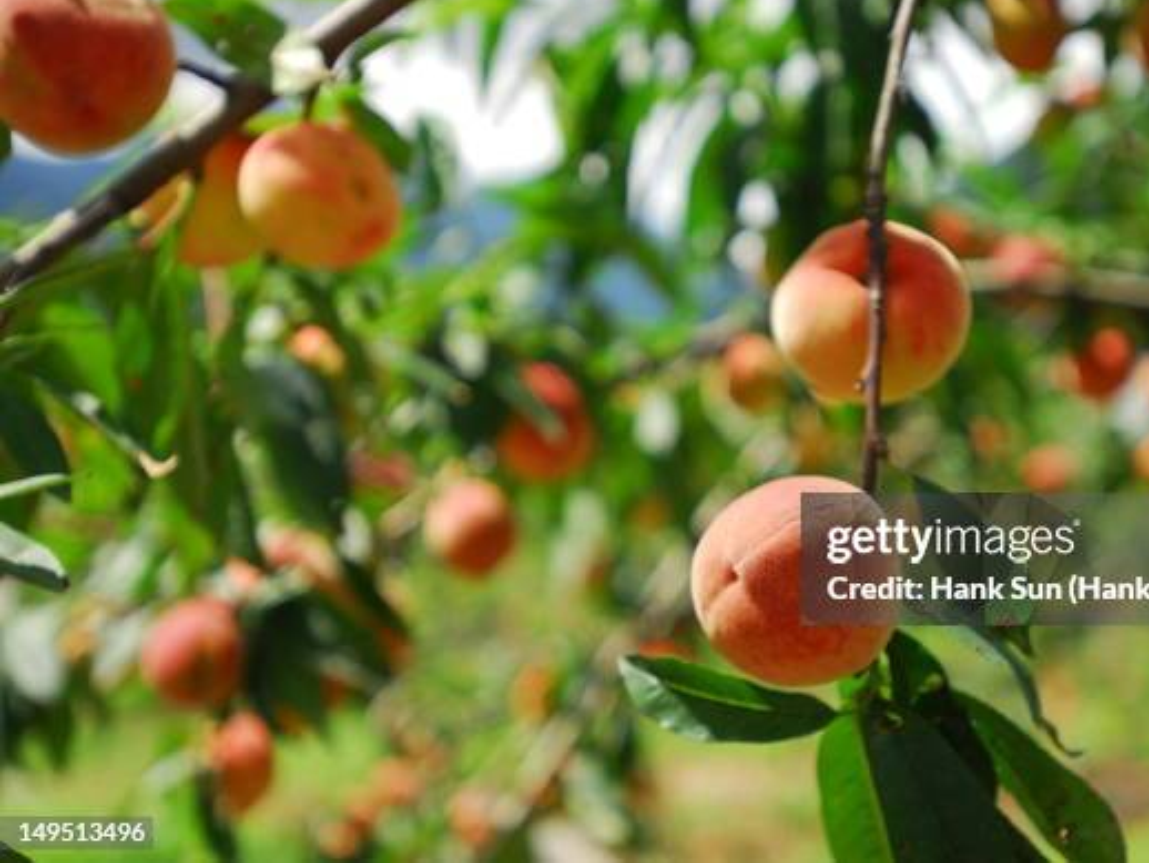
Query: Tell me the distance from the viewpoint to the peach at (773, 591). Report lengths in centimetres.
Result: 78 centimetres
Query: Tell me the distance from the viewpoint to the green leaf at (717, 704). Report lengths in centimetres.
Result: 81 centimetres
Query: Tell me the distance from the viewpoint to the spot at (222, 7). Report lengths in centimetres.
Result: 96 centimetres
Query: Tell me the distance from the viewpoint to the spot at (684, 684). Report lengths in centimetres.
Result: 81 centimetres
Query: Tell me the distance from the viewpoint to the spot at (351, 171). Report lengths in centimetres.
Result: 97 centimetres
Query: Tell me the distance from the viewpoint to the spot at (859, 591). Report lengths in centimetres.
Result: 78 centimetres
